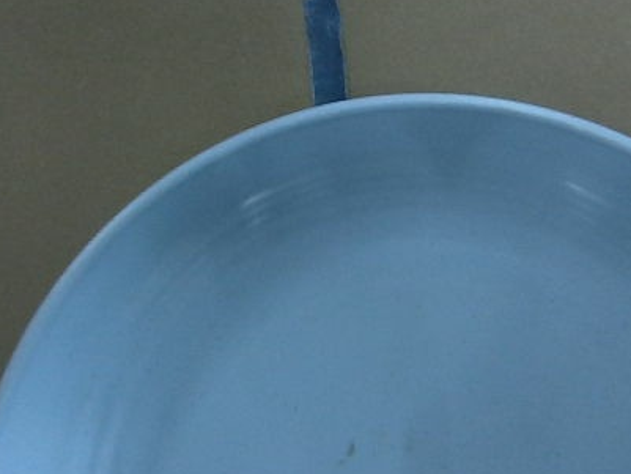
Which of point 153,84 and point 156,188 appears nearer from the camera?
point 156,188

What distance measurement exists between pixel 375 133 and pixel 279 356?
6.1 cm

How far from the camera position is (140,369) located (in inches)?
7.28

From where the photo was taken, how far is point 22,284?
20.1cm

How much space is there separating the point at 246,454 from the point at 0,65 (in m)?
0.128

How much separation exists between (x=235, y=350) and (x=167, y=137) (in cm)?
6.0

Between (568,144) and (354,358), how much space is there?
0.236 feet

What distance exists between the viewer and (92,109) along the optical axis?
0.203 meters

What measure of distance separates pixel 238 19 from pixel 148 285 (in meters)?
0.077

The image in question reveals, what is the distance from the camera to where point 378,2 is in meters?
0.193

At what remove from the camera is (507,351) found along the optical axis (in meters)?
0.176

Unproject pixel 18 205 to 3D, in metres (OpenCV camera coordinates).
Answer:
(-0.082, -0.009, 0.204)

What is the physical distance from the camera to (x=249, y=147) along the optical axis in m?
0.165

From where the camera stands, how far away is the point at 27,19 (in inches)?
8.21

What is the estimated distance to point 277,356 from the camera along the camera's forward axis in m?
0.184

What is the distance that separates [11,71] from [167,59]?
46 millimetres

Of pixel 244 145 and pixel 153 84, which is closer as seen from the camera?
pixel 244 145

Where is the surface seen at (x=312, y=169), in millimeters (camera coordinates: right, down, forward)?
(-1, -16, 173)

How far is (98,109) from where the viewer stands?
203mm

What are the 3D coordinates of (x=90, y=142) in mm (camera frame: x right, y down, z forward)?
(-62, -26, 202)
